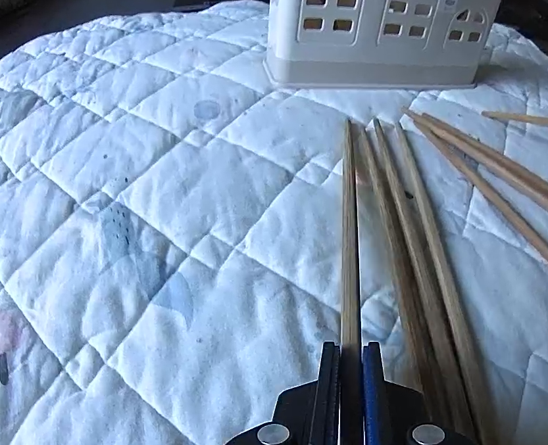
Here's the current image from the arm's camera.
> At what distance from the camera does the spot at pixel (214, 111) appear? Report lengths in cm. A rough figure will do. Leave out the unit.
28
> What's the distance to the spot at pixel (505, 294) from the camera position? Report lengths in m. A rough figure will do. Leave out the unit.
0.17
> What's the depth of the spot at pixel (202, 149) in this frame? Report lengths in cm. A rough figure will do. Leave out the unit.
24
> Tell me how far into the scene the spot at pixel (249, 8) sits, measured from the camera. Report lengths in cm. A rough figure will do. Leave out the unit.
45
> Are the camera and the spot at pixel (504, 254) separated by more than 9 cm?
yep
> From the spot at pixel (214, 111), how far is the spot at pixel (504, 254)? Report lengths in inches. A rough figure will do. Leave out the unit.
8
